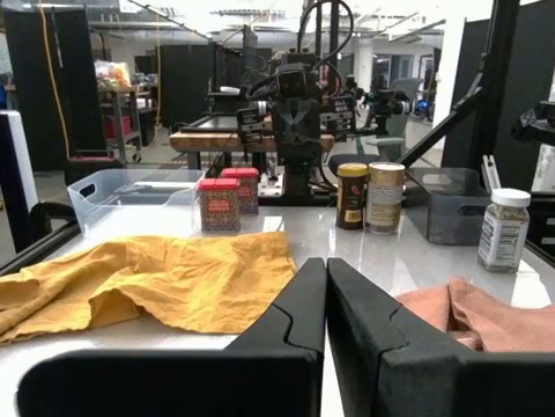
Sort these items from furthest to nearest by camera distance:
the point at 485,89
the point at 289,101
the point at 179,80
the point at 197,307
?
the point at 179,80 > the point at 485,89 > the point at 289,101 > the point at 197,307

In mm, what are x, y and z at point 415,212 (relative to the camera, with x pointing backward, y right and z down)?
(-646, 242, 7)

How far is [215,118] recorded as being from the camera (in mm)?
2437

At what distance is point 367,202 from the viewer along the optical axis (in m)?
0.627

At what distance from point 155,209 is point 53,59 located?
136.92 inches

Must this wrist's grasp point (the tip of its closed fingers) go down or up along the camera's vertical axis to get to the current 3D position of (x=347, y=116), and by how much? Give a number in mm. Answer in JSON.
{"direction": "up", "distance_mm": 162}

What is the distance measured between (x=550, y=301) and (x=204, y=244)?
44.5cm

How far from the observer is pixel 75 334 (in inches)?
15.02

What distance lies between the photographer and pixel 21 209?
7.044 ft

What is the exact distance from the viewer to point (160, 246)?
522 mm

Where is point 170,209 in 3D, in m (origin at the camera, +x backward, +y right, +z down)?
(-0.748, -0.210, 0.001)

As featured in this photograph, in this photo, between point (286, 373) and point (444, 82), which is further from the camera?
point (444, 82)

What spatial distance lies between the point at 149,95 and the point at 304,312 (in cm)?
503.3

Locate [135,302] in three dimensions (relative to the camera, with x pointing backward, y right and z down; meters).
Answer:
(-0.382, -0.142, 0.095)

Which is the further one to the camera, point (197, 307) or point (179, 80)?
point (179, 80)

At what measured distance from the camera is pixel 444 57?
3.783m

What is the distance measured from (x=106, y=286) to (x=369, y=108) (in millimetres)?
1807

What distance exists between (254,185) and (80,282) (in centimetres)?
33.7

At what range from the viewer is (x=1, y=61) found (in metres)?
4.062

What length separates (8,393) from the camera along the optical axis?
311 millimetres

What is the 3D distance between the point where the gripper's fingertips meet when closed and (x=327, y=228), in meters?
0.545

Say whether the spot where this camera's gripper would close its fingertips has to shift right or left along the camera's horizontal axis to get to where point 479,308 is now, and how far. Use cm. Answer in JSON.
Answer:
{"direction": "right", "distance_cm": 18.4}

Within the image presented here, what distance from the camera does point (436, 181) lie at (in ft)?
2.184

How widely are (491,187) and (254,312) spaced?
530 mm

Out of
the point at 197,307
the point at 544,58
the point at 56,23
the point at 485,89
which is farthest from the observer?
the point at 56,23

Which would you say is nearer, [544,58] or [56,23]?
[544,58]

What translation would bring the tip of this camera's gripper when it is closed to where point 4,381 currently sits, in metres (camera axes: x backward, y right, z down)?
(-0.214, -0.246, 0.126)
